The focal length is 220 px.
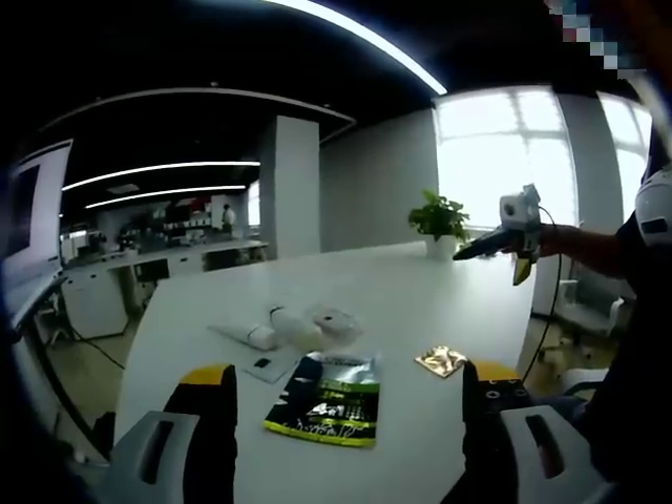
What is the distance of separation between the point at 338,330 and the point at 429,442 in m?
0.235

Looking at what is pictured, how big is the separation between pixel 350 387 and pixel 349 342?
122mm

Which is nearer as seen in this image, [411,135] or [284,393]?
[284,393]

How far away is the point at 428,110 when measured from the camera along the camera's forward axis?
2.235m

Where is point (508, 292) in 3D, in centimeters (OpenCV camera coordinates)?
(50.2, 8.6, 55.2)

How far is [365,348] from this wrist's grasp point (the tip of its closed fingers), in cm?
23.9

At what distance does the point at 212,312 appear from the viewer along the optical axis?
47.6 centimetres

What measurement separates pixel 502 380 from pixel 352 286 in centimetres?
62.8

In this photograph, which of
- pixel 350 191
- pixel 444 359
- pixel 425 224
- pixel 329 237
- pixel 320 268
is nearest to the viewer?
pixel 444 359

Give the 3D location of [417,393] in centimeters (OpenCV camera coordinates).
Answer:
(8.7, 15.8, 23.1)

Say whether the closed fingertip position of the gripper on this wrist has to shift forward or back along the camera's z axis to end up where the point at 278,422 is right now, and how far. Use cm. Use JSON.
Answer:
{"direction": "forward", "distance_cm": 6.0}

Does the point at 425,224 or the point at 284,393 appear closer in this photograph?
the point at 284,393

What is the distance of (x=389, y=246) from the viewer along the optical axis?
175.3 cm

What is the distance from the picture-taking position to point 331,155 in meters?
3.742

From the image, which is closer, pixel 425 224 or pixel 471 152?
pixel 425 224

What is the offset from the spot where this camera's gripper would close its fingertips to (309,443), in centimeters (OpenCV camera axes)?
(-3.3, 12.3, 3.8)

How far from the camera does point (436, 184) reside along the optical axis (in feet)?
7.915

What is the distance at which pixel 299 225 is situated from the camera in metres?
3.033

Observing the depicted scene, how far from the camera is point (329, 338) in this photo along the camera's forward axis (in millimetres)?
368

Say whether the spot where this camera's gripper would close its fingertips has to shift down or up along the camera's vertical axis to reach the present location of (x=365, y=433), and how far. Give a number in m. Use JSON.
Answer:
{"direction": "down", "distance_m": 0.116}

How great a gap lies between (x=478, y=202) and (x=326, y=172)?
2.765 m

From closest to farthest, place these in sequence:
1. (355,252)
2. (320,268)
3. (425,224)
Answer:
(320,268), (425,224), (355,252)

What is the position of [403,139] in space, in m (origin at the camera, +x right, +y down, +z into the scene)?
(0.780, -1.706, 2.612)

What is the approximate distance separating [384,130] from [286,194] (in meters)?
1.713

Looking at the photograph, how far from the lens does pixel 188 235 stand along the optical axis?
4.034 meters

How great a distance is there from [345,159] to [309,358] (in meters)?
3.713

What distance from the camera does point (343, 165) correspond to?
11.580 feet
